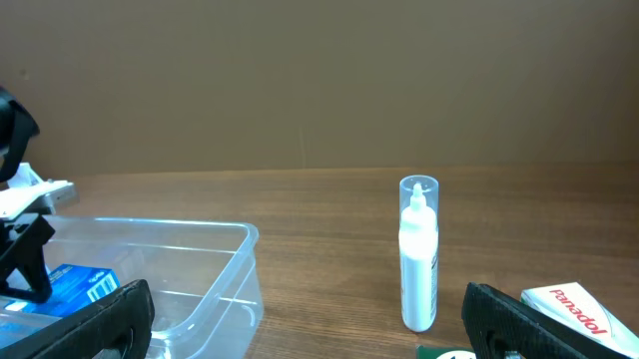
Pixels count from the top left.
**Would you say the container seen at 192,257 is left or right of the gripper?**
left

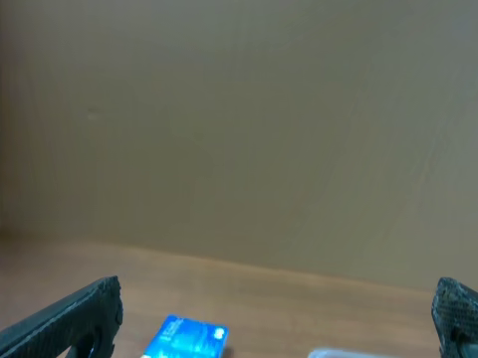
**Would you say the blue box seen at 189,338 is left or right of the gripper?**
left

